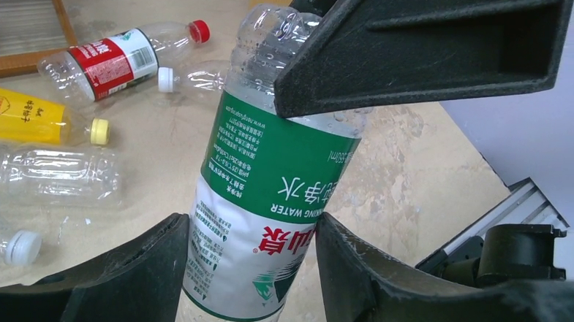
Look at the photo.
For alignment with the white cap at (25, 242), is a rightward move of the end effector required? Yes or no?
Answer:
no
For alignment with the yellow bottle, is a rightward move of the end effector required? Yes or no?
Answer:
no
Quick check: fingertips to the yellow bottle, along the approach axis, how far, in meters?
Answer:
0.169
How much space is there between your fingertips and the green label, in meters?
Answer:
0.047
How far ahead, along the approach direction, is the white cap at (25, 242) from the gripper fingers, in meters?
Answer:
0.057
